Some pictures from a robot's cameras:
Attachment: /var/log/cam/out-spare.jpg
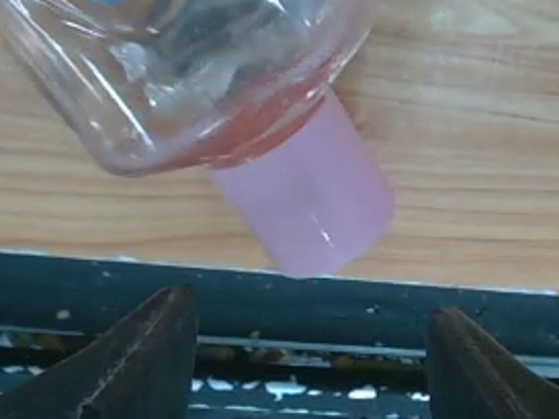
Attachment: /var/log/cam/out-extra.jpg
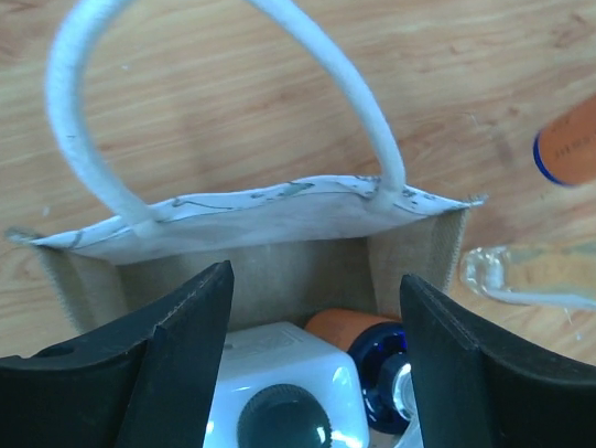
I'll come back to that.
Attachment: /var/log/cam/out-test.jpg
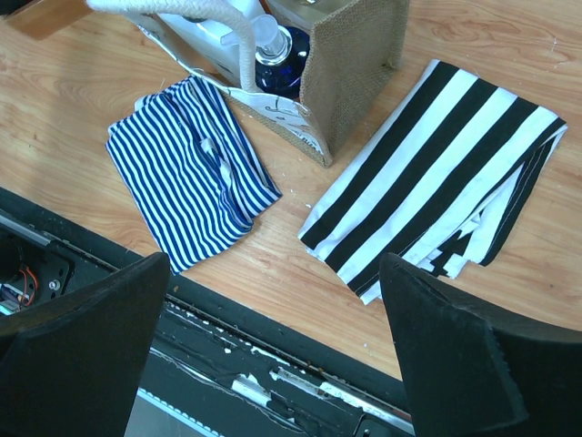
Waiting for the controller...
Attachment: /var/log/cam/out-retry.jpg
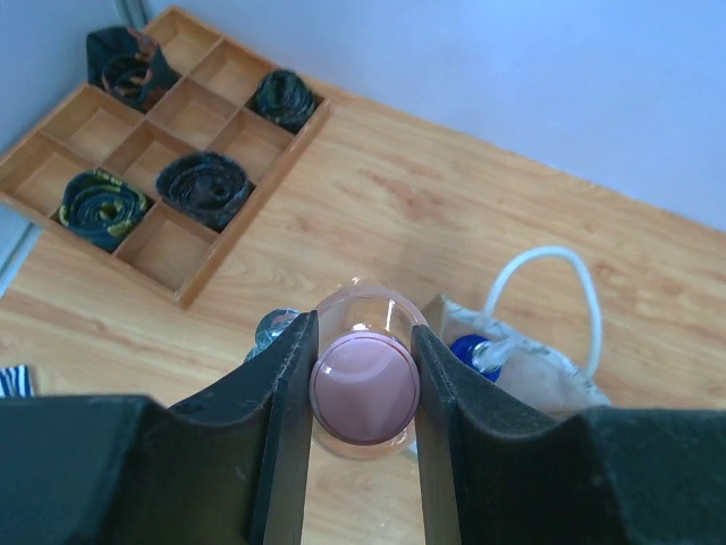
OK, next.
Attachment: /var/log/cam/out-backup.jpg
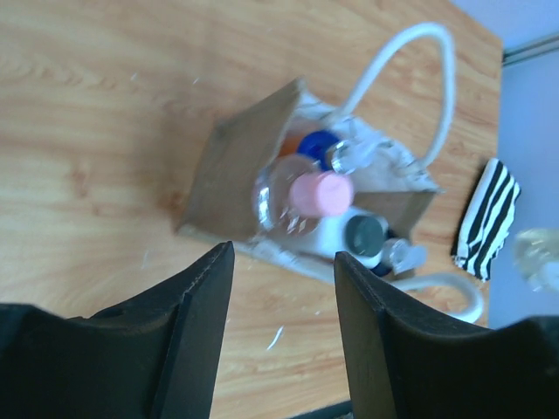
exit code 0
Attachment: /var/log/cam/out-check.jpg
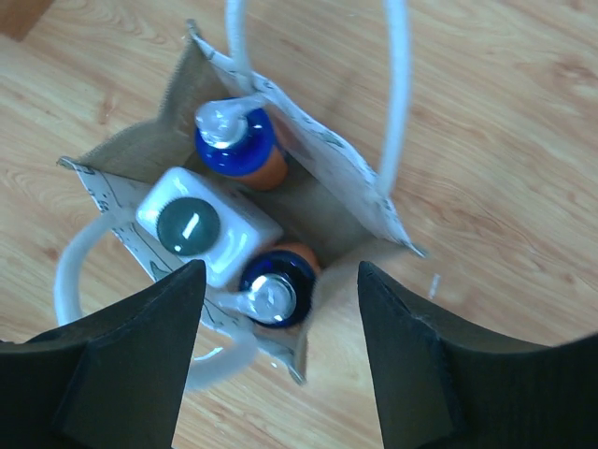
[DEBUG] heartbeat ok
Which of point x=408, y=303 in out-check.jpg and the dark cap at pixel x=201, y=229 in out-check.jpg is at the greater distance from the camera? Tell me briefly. The farther one is the dark cap at pixel x=201, y=229 in out-check.jpg.
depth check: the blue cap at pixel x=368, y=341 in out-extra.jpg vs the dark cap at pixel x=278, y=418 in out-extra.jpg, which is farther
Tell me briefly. The blue cap is farther.
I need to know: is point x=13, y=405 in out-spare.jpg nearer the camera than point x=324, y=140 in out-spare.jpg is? yes
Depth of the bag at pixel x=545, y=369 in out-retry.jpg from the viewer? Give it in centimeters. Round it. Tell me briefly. Depth: 47 centimeters.
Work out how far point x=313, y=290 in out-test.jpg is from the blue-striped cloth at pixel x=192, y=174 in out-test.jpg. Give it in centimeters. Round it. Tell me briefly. Approximately 19 centimeters.
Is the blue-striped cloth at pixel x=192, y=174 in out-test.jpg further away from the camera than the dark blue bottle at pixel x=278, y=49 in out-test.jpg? yes
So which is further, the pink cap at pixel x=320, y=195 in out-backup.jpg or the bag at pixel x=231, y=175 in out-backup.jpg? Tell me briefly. The bag sits farther back.
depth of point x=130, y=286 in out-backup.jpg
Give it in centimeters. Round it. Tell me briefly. 34 centimeters from the camera.
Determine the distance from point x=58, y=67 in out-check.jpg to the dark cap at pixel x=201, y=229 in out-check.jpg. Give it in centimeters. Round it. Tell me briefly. About 34 centimeters apart.
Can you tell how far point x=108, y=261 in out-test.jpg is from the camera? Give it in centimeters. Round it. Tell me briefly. That's 47 centimeters.
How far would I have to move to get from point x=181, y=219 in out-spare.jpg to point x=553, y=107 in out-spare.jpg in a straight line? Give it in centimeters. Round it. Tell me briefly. Looks like 10 centimeters.
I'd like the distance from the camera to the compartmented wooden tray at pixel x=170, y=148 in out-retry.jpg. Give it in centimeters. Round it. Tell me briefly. Approximately 58 centimeters.
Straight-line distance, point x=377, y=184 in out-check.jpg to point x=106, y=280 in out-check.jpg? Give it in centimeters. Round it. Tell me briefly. That's roughly 32 centimeters.
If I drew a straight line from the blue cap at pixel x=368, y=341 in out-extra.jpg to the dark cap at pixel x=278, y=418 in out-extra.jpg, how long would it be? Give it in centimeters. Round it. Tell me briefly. Straight line: 8 centimeters.
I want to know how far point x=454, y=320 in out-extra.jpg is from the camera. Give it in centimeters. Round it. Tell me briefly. Roughly 10 centimeters.
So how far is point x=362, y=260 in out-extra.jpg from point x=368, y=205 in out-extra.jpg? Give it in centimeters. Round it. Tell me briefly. It's about 13 centimeters.
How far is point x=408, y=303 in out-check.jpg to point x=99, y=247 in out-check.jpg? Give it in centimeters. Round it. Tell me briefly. I get 39 centimeters.
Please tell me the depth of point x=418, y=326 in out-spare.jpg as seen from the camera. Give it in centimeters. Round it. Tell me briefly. 23 centimeters from the camera.
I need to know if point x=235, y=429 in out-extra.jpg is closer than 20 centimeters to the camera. yes
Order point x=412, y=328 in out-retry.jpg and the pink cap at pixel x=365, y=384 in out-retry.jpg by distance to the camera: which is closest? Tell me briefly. The pink cap at pixel x=365, y=384 in out-retry.jpg is in front.
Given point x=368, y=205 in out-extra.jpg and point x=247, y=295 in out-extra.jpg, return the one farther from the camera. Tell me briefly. Point x=247, y=295 in out-extra.jpg is more distant.
